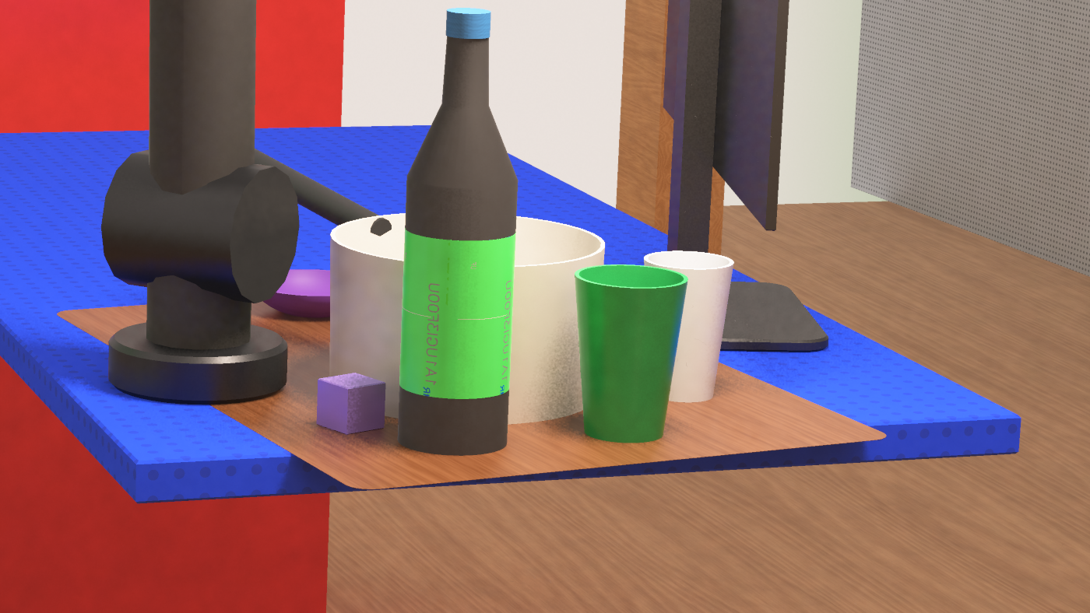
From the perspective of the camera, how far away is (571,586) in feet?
16.030

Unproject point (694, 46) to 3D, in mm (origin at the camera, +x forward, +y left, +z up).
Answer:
(2801, -118, 205)

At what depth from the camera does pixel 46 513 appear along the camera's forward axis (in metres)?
4.227

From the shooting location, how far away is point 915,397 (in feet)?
8.692

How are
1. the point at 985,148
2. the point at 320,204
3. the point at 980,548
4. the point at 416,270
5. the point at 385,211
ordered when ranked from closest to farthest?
the point at 416,270, the point at 320,204, the point at 385,211, the point at 980,548, the point at 985,148

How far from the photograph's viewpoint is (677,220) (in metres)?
2.836

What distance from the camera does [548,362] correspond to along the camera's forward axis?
8.276ft

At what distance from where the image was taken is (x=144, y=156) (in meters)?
2.565

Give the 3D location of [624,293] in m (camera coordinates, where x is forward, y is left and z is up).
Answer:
(2.446, -0.054, 0.009)

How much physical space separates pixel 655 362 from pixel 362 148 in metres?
1.184

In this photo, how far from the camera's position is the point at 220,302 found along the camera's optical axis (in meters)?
2.547

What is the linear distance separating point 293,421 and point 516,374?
0.160 m

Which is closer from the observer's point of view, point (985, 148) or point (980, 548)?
point (980, 548)

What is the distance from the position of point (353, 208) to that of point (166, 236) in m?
0.188

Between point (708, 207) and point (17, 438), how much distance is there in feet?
5.169

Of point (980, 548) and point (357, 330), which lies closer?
point (357, 330)

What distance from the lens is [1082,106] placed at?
712.6 cm
